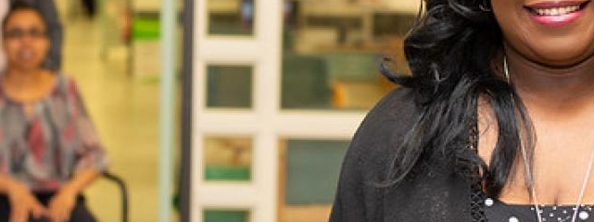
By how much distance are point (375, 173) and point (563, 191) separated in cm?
23

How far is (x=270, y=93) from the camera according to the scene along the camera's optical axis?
5.15 m

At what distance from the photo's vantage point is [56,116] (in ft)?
14.3

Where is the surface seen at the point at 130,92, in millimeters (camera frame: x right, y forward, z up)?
(-1740, 13455, 198)

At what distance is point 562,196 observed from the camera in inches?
60.3

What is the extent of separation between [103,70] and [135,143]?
5.90 m

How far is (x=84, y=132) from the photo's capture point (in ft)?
14.3

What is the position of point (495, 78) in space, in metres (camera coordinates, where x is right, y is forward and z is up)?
(0.25, 1.61, 0.04)

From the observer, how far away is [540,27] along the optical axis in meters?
1.51

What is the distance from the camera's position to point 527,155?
1554 mm

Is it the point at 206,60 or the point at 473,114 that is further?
the point at 206,60

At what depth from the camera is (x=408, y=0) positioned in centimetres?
516

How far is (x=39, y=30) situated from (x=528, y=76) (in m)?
2.96

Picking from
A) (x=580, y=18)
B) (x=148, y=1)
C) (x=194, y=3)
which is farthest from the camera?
(x=148, y=1)

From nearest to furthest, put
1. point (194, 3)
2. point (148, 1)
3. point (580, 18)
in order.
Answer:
point (580, 18), point (194, 3), point (148, 1)

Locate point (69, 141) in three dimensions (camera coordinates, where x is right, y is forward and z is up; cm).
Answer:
(-76, 435, -10)

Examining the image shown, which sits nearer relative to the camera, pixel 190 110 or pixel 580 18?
pixel 580 18

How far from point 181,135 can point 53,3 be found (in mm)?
771

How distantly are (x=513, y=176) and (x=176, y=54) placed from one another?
368cm

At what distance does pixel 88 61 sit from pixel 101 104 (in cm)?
470

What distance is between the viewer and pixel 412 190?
1.56 meters

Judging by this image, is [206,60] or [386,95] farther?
[206,60]

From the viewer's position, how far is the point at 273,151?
204 inches
